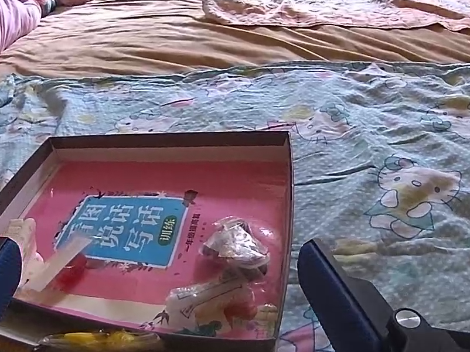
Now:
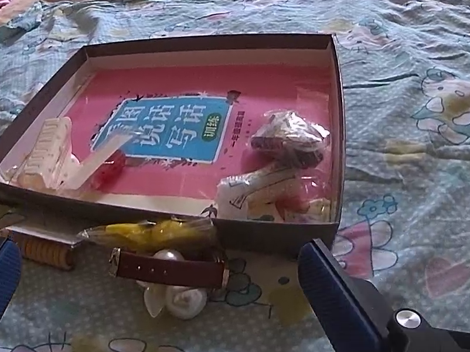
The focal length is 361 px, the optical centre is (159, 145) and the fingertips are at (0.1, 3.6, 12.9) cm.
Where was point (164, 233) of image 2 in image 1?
[116, 344]
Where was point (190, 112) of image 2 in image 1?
[148, 213]
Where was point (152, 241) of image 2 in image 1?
[106, 350]
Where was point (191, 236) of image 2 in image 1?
[141, 348]
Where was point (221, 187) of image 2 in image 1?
[171, 300]
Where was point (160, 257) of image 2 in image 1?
out of view
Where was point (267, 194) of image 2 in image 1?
[215, 303]
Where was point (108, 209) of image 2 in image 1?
[66, 316]
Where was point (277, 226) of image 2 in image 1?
[220, 341]
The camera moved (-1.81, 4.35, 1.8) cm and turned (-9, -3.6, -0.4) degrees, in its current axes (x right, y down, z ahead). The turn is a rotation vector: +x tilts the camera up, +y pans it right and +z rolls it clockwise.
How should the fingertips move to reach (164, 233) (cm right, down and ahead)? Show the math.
In image 1: (116, 344)
Lens distortion: too large to triangulate
Depth ≈ 21.3 cm
Right of the camera = (x - centre x) * depth / focal length = (164 - 159) * 21.3 / 361 = 0.3 cm
Down from the camera = (y - centre y) * depth / focal length = (233 - 145) * 21.3 / 361 = 5.2 cm
From the fingertips = (right, down, depth) - fingertips = (0.3, 5.2, 21.3) - (0.1, 3.6, 12.9) = (0.2, 1.6, 8.4) cm
Between the fingers? no
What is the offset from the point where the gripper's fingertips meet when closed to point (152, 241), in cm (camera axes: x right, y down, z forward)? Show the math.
In image 1: (106, 350)
Lens distortion: too large to triangulate
Depth ≈ 21.3 cm
Right of the camera = (x - centre x) * depth / focal length = (152 - 159) * 21.3 / 361 = -0.4 cm
Down from the camera = (y - centre y) * depth / focal length = (241 - 145) * 21.3 / 361 = 5.7 cm
From the fingertips = (right, down, depth) - fingertips = (-0.4, 5.7, 21.3) - (0.1, 3.6, 12.9) = (-0.5, 2.1, 8.4) cm
Between the fingers? no
